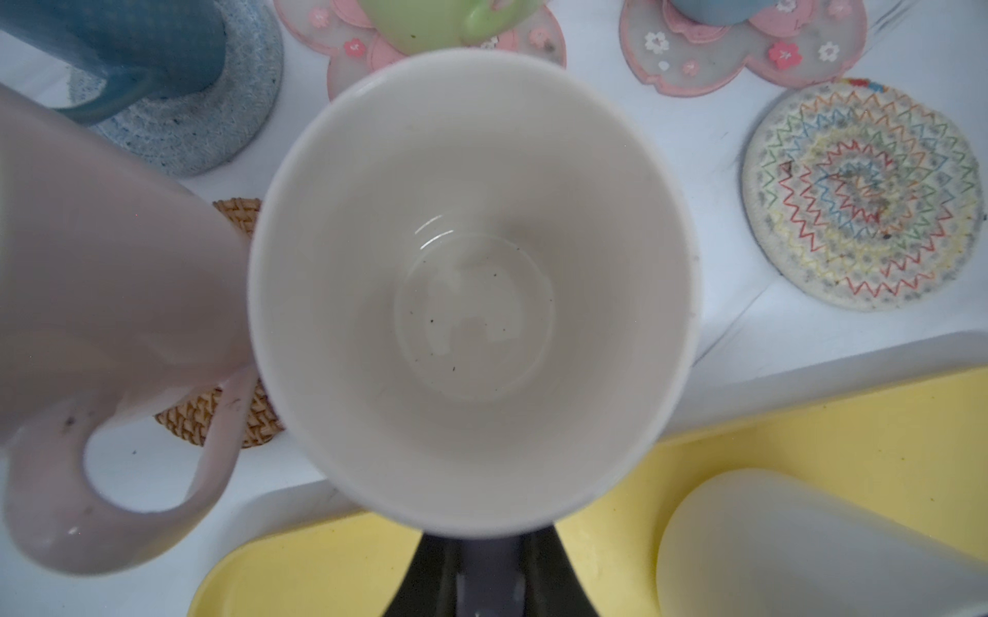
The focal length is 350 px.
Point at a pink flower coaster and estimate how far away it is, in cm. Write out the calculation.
Location: (800, 41)
Opposite edges: (622, 48), (863, 48)
Size in pixels = 863 - 622 = 241 px
Physical size ~ 11.8 cm
Distance from the camera = focal length * physical size / size in pixels = 350 * 11.8 / 241 = 17.1 cm
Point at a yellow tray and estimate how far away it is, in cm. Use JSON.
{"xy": [890, 446], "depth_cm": 15.1}
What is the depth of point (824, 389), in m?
0.156
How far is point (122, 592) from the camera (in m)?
0.152
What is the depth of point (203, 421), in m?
0.154
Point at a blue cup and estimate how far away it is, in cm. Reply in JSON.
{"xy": [152, 46], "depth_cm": 14.0}
